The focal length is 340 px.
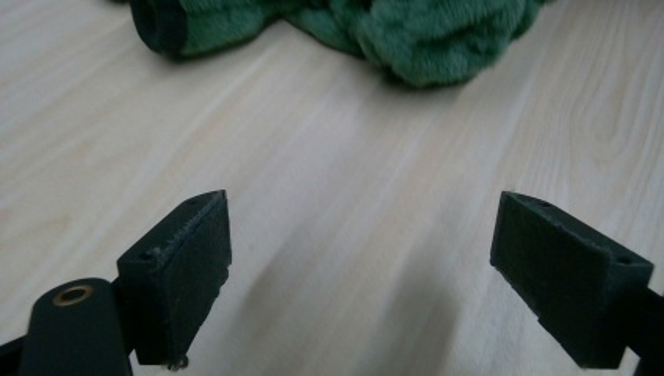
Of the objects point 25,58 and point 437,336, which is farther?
point 25,58

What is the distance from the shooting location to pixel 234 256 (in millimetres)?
122

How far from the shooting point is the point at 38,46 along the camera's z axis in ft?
0.572

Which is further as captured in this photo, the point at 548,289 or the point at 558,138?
the point at 558,138

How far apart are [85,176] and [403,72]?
13.9 centimetres

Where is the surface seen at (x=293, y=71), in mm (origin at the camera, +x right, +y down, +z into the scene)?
(-19, -57, 167)

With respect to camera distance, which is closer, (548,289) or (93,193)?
(548,289)

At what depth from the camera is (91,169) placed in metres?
0.139

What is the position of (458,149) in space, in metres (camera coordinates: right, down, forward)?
(0.054, -0.017, 0.146)

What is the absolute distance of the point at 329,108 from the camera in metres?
0.156

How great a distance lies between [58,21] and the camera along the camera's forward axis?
184 mm

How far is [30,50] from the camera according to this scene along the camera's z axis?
0.173 meters

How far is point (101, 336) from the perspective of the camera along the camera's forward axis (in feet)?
0.153

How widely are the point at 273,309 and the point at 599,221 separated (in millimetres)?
127

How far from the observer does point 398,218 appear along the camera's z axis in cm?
13.0

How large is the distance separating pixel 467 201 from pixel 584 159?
0.191 feet

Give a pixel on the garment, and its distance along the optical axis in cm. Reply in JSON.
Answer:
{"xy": [423, 30], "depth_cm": 13.5}

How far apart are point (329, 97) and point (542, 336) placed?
124mm
